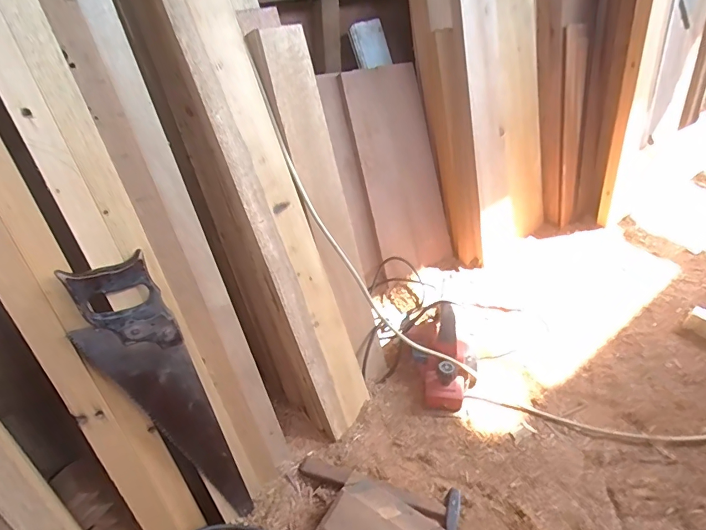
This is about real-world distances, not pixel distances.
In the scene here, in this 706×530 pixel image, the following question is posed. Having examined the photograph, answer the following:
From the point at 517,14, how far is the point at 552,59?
0.588 feet

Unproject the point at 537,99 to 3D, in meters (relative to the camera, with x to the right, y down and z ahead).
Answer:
(0.542, -0.487, 1.278)

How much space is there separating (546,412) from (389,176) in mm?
693

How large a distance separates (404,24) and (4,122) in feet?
3.840

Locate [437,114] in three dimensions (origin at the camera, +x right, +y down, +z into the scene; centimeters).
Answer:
(23.4, -41.7, 120.4)

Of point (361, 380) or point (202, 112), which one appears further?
point (361, 380)

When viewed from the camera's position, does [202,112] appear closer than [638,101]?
Yes

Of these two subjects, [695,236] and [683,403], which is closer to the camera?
[683,403]

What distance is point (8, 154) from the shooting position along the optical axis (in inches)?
17.76

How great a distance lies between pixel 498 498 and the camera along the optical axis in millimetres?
757

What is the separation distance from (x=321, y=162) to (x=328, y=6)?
2.064 feet

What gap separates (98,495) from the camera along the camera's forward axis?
68.1cm

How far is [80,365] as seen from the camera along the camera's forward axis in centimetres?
52.4

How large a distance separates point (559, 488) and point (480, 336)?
13.34 inches

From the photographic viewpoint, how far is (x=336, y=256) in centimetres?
85.7

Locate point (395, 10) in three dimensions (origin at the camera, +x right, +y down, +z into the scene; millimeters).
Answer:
(127, -754, 1288)

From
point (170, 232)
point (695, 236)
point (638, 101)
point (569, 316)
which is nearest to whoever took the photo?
point (170, 232)

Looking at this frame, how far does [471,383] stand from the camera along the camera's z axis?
92.9 centimetres

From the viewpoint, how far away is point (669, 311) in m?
1.121

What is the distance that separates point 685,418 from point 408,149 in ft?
2.859

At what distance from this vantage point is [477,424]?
0.864 metres

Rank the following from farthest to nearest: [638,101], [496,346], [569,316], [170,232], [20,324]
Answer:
[638,101] > [569,316] > [496,346] > [170,232] > [20,324]

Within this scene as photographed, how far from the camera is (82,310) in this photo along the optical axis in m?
0.512
